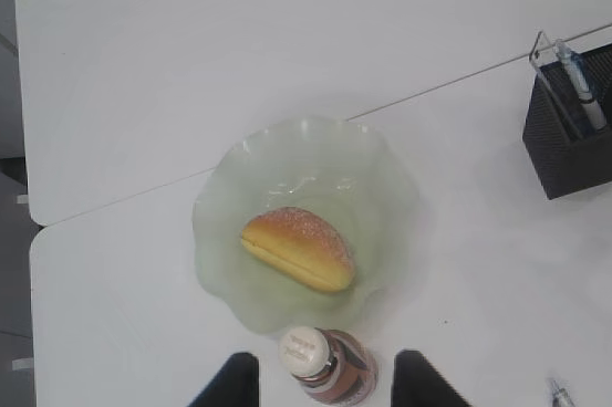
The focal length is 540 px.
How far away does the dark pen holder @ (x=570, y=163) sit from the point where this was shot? 440 mm
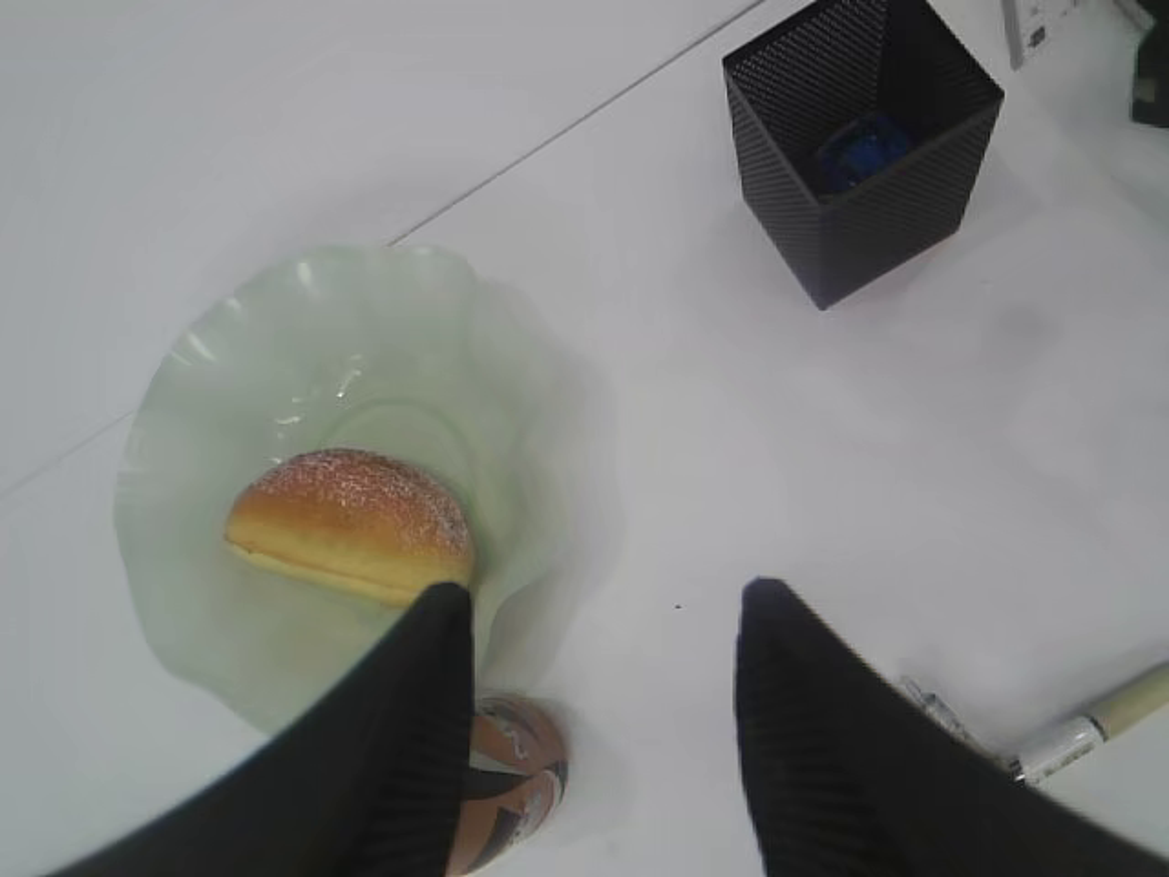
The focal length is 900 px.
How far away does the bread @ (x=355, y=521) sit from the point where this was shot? 377 mm
